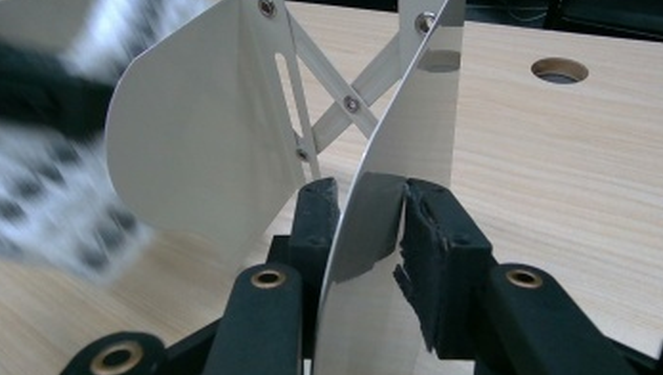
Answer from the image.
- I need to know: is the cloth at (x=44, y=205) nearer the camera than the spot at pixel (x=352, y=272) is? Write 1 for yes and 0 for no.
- 0
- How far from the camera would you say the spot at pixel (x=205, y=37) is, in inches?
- Roughly 6.6 in
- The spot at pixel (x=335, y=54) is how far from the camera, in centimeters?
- Roughly 46.6 cm
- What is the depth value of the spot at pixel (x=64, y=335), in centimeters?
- Roughly 25.0 cm
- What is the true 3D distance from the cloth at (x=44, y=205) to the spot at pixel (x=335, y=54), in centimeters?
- Roughly 37.0 cm
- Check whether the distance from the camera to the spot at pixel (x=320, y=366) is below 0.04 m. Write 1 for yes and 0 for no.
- 0
